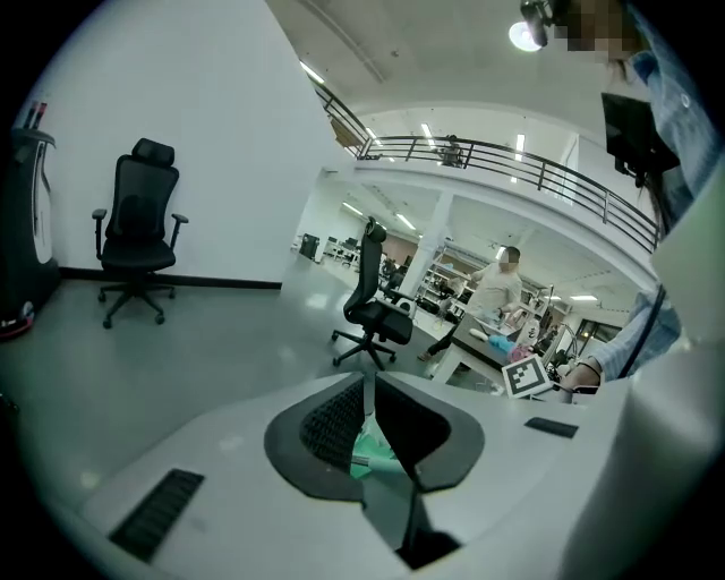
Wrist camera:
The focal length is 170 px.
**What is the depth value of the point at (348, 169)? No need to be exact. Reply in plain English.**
Estimated at 11 ft.

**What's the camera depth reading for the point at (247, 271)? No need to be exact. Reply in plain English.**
I'd say 5 ft.

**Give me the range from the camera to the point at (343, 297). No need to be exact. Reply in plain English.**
That's 9 ft.

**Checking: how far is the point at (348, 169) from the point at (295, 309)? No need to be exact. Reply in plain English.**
Approximately 11 ft.

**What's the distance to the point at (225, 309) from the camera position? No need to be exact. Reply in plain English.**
I'd estimate 4 ft.

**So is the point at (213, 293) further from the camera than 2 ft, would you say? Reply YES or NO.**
YES

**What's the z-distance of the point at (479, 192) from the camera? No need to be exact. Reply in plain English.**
That's 7 ft.

